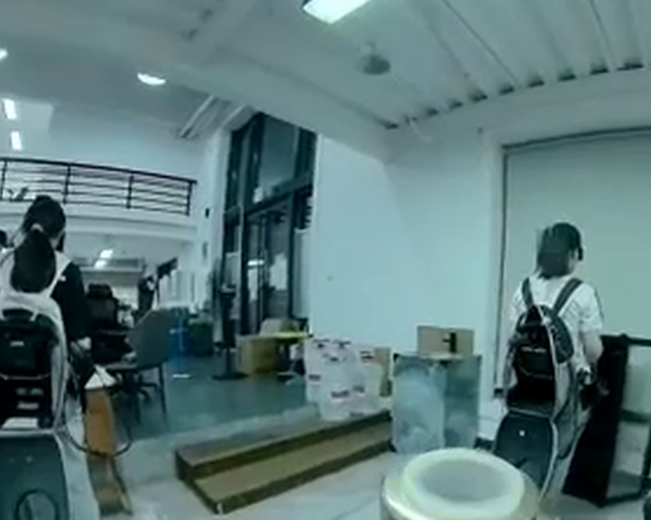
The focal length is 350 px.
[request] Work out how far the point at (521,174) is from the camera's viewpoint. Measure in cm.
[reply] ~271.3cm
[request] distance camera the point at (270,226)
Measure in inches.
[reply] ~241.3in
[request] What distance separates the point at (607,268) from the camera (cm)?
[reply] ~203.1cm
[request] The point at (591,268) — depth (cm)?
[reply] ~213.0cm
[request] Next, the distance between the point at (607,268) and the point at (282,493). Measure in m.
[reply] ~2.721m
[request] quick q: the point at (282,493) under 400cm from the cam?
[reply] Yes
